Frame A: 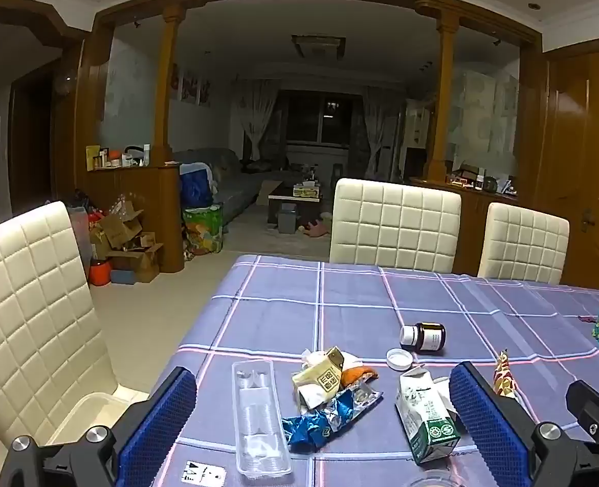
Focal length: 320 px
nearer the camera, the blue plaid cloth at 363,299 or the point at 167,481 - the point at 167,481
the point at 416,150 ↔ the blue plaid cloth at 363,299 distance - 4265 mm
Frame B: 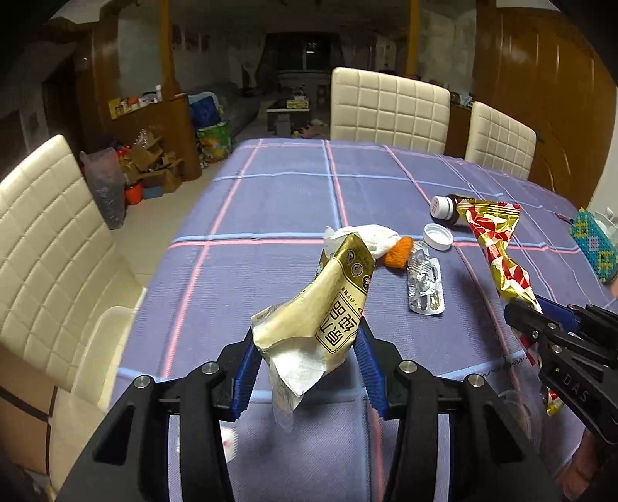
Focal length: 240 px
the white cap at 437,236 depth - 262 mm
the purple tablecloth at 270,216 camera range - 290 mm
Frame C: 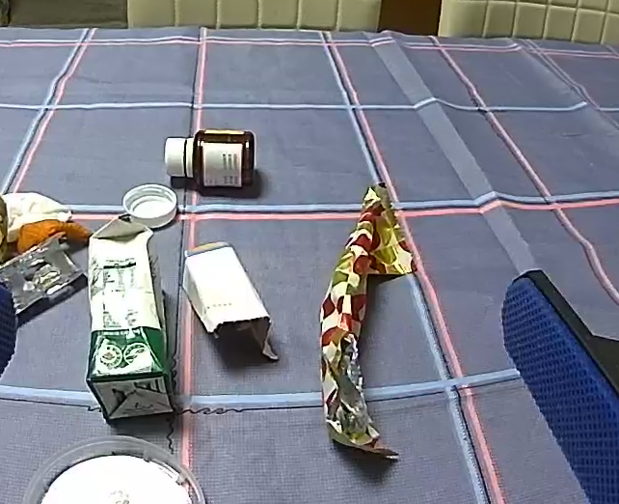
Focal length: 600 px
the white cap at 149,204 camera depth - 435 mm
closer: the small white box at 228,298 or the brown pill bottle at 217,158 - the small white box
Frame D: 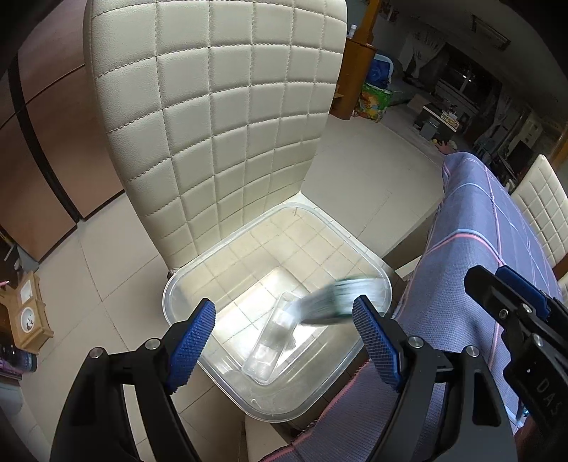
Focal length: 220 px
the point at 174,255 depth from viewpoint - 360 mm
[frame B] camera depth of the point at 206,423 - 49 mm
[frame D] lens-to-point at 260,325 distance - 369 mm
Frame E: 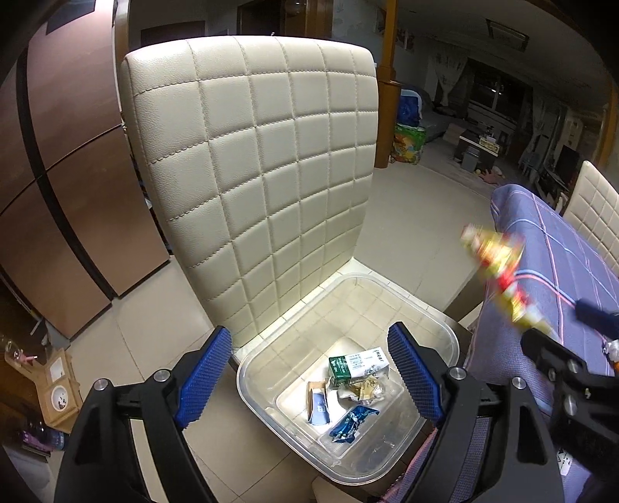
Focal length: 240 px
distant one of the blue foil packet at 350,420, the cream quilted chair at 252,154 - the blue foil packet
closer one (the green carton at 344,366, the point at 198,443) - the green carton at 344,366
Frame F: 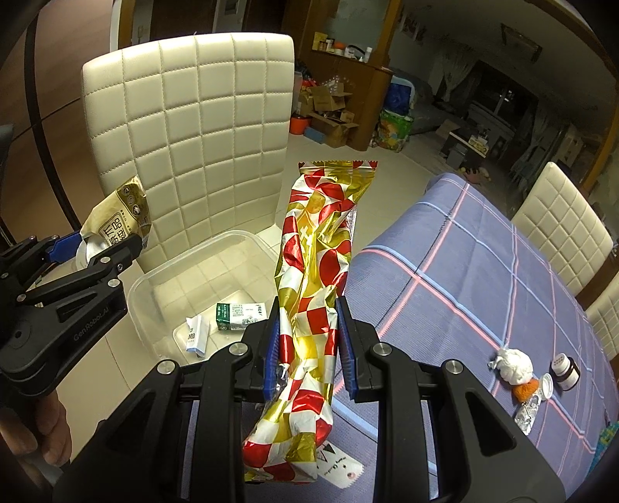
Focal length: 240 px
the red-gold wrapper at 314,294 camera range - 111 mm
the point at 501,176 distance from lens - 3283 mm
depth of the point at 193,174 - 384 mm
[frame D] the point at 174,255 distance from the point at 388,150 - 2051 mm
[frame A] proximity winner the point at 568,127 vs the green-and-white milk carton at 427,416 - the green-and-white milk carton at 427,416
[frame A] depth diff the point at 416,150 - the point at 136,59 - 2017 mm
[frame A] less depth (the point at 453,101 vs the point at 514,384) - the point at 514,384
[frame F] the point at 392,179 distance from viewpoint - 1929 mm
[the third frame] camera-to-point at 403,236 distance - 432 mm
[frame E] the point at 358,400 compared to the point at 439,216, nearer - the point at 358,400
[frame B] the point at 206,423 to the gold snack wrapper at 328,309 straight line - 68 mm
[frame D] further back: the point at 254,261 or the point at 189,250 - the point at 254,261
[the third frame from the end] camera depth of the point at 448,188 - 362 mm
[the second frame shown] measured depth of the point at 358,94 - 547 mm
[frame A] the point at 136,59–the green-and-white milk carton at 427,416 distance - 3219 mm
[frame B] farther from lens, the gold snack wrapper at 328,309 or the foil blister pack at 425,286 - the foil blister pack
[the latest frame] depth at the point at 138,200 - 131 mm
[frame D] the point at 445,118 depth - 2022 mm
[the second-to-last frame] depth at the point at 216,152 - 206 mm
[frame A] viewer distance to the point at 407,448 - 277 mm
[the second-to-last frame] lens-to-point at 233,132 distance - 213 mm
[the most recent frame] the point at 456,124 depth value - 3456 mm
